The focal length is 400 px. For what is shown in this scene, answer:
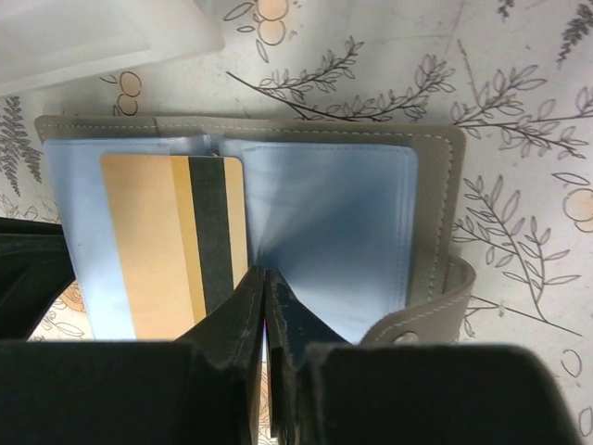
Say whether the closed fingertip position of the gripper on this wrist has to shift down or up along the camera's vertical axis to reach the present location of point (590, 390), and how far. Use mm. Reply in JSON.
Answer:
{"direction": "down", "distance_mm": 35}

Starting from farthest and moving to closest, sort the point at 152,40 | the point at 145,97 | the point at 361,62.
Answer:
the point at 145,97
the point at 361,62
the point at 152,40

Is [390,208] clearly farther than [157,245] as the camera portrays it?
No

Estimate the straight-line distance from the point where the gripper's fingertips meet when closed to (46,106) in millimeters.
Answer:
115

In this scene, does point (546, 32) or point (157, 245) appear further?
point (157, 245)

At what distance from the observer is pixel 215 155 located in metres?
0.139

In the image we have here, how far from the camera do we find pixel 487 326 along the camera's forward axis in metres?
0.139

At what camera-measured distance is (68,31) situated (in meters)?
0.098

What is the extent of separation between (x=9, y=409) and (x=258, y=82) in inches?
4.62

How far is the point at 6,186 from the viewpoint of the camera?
7.33 inches

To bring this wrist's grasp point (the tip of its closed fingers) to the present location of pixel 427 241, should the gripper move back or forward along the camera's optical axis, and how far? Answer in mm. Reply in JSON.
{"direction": "back", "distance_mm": 18}

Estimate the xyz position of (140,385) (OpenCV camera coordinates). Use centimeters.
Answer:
(-1.3, 1.3, 3.1)

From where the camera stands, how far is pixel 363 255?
13.6 centimetres

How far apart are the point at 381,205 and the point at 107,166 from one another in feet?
0.317

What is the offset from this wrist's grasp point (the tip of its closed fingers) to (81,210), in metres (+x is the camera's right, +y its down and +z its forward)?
(-0.072, -0.025, 0.001)

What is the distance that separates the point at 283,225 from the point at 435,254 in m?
0.050

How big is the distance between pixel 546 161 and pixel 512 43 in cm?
3.3

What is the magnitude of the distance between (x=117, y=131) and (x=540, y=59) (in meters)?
0.140

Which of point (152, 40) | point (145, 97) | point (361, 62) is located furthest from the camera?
point (145, 97)

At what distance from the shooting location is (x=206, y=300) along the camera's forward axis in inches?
6.04

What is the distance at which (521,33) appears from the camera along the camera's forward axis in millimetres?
105

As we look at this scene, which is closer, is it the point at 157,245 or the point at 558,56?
the point at 558,56

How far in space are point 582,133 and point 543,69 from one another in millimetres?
20

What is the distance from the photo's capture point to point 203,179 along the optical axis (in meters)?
0.136

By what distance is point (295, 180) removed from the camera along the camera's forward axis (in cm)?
13.3

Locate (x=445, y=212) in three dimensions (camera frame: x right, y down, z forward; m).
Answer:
(0.045, -0.003, 0.127)

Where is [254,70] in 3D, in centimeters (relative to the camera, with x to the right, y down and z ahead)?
(-1.4, -4.9, 12.8)
